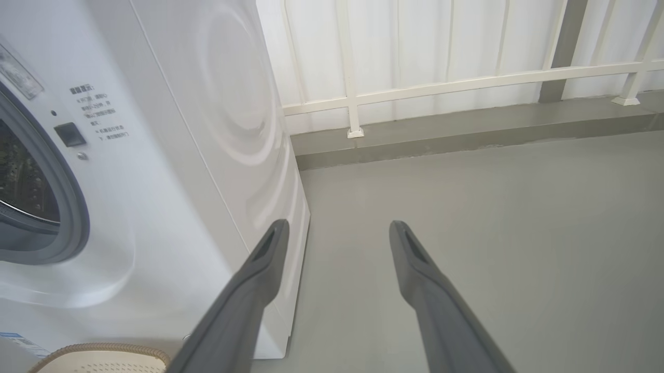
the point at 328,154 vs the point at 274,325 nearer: the point at 274,325
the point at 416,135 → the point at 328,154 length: 0.358 m
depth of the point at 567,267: 0.518 m
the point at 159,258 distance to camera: 0.296 m
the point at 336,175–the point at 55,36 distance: 0.857 m
